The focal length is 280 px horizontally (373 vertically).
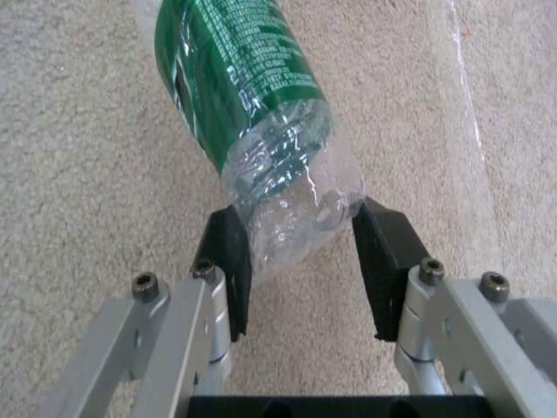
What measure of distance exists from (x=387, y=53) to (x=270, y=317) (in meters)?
0.179

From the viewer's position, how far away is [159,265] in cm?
15.1

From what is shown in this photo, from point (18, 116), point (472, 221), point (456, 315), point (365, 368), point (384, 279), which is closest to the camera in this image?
point (456, 315)

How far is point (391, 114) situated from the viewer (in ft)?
0.726

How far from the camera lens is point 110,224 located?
0.146 m

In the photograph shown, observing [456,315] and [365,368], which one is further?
[365,368]

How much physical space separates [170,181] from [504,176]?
30.0cm

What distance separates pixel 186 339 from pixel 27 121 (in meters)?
0.138

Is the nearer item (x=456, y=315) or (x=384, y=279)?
(x=456, y=315)

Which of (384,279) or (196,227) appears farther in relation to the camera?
(196,227)

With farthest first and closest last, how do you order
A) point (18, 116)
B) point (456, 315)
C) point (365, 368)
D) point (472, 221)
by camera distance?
point (472, 221), point (365, 368), point (18, 116), point (456, 315)

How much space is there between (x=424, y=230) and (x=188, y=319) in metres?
0.208

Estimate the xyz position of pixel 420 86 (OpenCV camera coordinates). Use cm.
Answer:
(11.9, -7.8, 23.6)

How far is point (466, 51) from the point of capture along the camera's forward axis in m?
0.263

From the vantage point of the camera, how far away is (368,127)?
211mm

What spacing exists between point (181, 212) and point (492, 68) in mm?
310

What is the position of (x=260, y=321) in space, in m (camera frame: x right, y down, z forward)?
(-0.011, 0.050, 0.167)

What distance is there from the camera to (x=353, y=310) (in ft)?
0.632

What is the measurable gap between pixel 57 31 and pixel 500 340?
0.204 metres

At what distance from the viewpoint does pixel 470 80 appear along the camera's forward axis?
0.858 feet

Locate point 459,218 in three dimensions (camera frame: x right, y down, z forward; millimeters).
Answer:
(156, 6, 241)

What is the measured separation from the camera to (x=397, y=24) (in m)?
0.231

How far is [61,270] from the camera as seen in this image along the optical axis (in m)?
0.138
